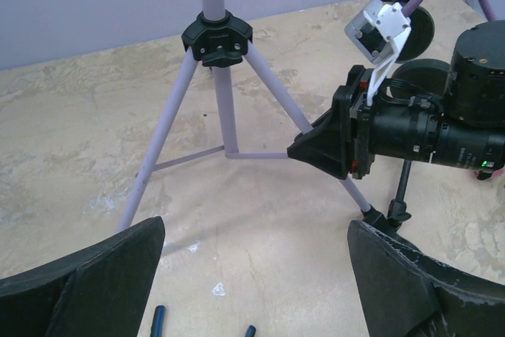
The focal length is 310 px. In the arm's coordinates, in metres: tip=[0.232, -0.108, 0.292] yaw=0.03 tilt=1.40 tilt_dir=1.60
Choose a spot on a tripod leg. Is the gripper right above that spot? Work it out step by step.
Tripod leg: pixel (189, 64)
Spot straight below the gripper: (256, 311)
Gap right in the image: about -0.065 m
Gap up in the image: about 0.169 m
Image right, in the arm's axes = (cos(yaw), sin(yaw)) = (cos(0.03), sin(0.03)) = (1.000, 0.030)
Image up, in the arm's axes = (-sin(yaw), cos(yaw)) = (-0.030, 1.000)
Move = gap right * image right + gap up * image up = -0.065 * (1.000, 0.030) + 0.169 * (-0.030, 1.000) = (-0.070, 0.167) m
Goal = tip + move = (0.232, -0.108) + (-0.070, 0.167) = (0.162, 0.059) m
Length of the move = sqrt((-0.070)^2 + 0.167^2) = 0.181 m
Lined up (within 0.02 m)? 0.181 >= 0.02, so no
